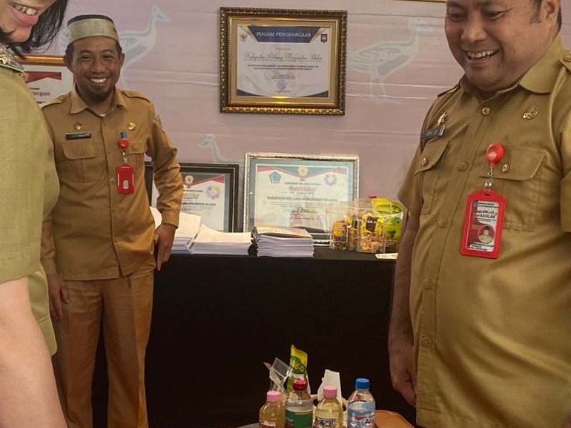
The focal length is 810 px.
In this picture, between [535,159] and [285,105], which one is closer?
[535,159]

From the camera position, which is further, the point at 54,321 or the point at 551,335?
the point at 54,321

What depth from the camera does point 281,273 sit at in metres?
3.60

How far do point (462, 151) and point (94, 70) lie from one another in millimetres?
1953

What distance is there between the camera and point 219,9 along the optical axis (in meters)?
3.98

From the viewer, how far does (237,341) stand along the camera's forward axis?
3621mm

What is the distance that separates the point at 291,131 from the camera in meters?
4.06

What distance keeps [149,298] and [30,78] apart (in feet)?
4.05

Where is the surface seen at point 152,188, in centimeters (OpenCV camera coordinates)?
(-66, -13, 401)

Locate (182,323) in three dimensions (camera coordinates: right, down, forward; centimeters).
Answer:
(-46, 49, 363)

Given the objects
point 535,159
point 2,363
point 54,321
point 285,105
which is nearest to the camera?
point 2,363

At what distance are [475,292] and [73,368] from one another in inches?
83.5

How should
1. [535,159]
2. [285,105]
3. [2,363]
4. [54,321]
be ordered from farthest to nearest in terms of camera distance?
[285,105], [54,321], [535,159], [2,363]

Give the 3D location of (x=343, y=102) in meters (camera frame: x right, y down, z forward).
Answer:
(0.29, -0.55, 4.02)

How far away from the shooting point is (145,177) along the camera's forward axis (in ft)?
13.0

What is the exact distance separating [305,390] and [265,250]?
1.57 metres

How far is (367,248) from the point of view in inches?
148

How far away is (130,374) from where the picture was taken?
343 centimetres

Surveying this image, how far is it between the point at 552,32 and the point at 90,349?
233 cm

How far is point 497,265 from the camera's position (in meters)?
1.78

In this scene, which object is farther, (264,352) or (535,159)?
(264,352)

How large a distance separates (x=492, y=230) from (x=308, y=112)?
2.31 meters

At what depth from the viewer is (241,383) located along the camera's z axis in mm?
3633
